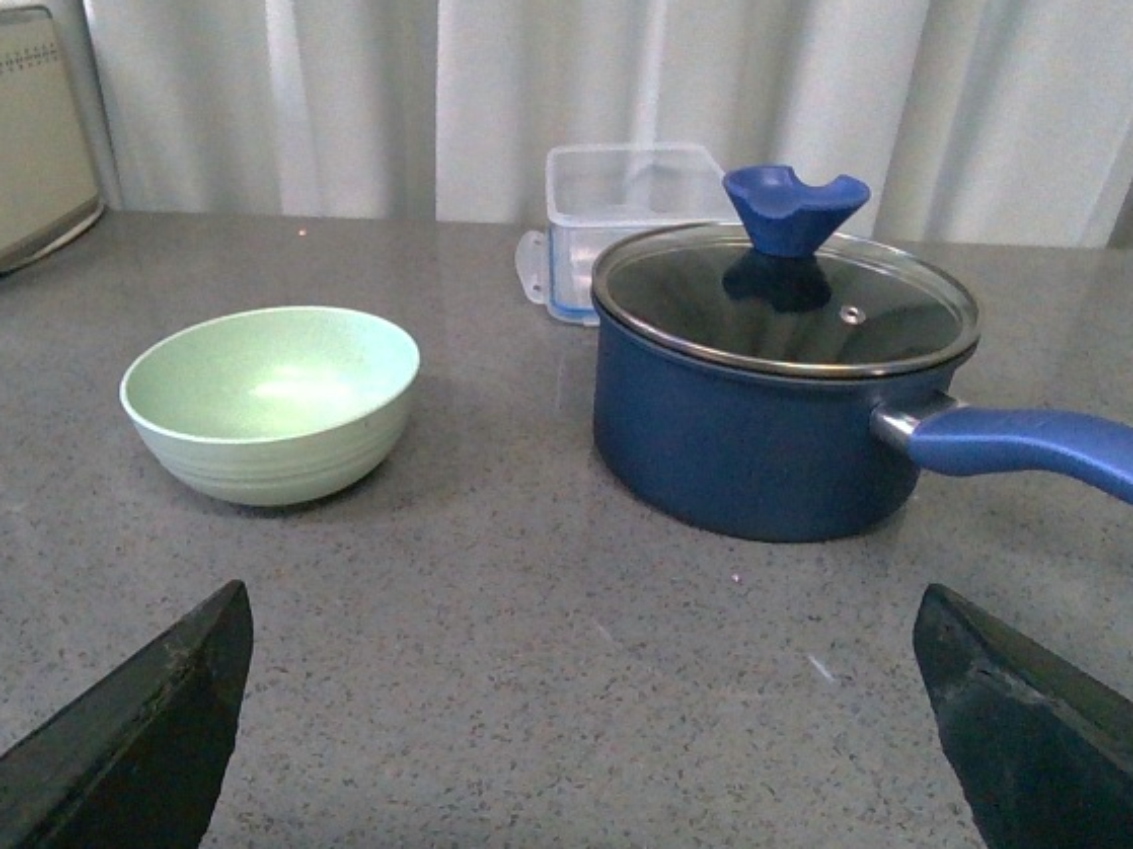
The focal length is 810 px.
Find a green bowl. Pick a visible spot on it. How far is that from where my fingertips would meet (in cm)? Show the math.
Where the fingertips would meet: pixel (565, 604), depth ≈ 10.0 cm
Green bowl: pixel (268, 404), depth ≈ 41.5 cm
Ahead = object depth − fingertip depth = 41.5 − 10.0 = 31.5 cm
Right of the fingertips ≈ -12.8 cm
Down from the fingertips ≈ -3.2 cm
Total distance = √(ahead² + right² + down²) = √(31.5² + (-12.8)² + (-3.2)²) = 34.2 cm
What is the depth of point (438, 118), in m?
0.686
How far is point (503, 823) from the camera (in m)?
0.231
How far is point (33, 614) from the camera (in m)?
0.306
